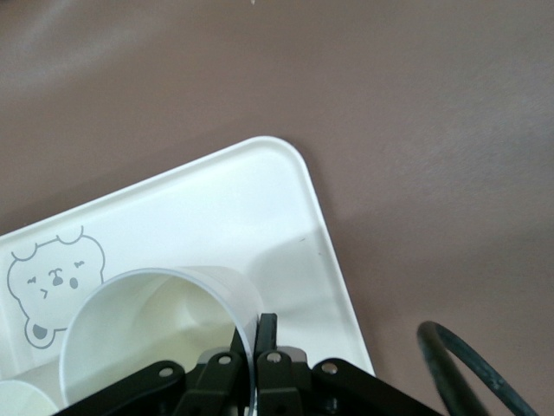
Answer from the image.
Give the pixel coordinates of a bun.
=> I don't see a bun.
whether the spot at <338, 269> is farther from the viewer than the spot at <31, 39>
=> nope
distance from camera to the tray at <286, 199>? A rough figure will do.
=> Along the camera's viewing axis, the tray at <286, 199> is 250 mm out.
